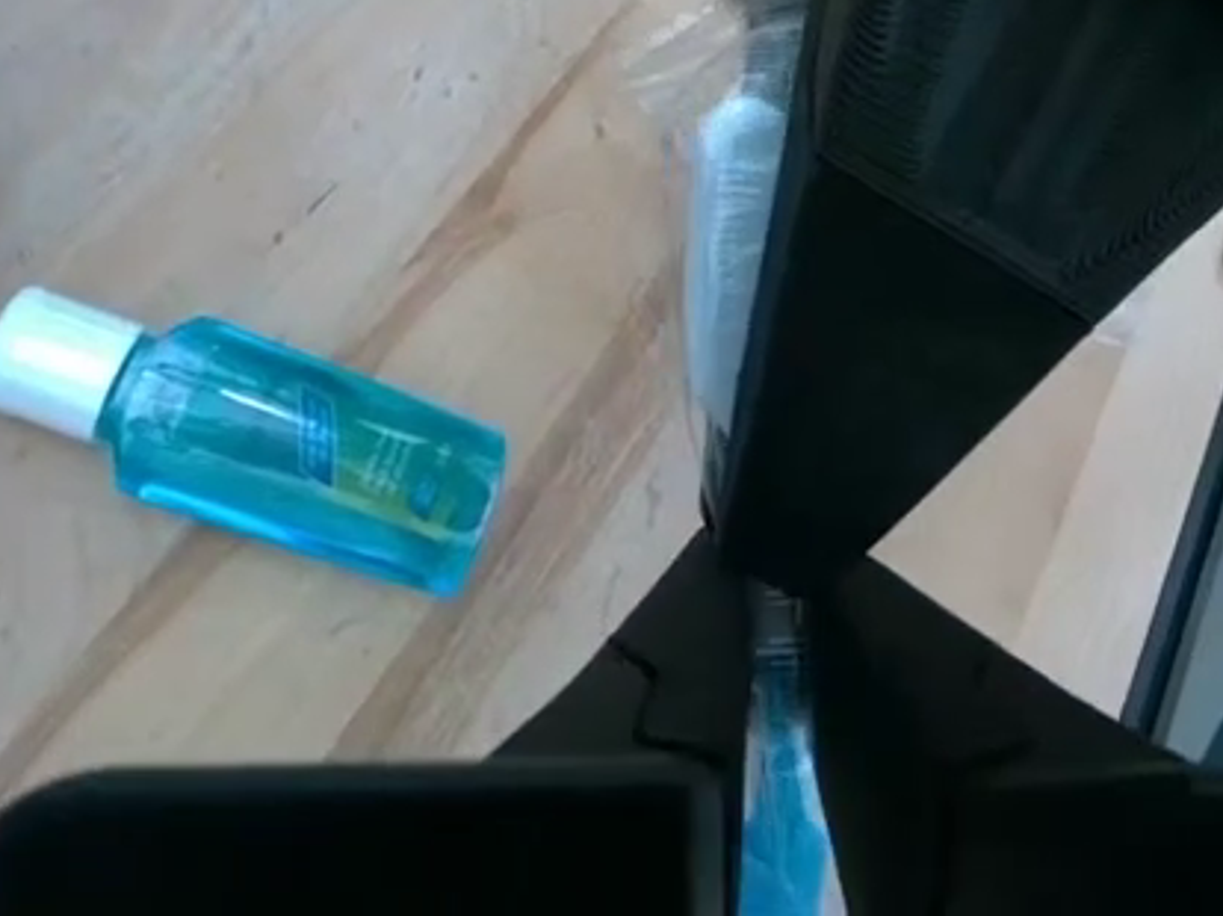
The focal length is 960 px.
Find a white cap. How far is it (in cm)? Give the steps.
Location: (57, 350)
Endpoints: (32, 420), (76, 301)
Size in the image = √((76 - 32)² + (420 - 301)²) = 127 px
Real size ≈ 2.1 cm
Depth = focal length · real size / size in the image = 960 · 2.1 / 127 = 15.9 cm
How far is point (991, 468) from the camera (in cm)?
27.2
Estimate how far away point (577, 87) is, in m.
0.240
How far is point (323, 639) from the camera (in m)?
0.187
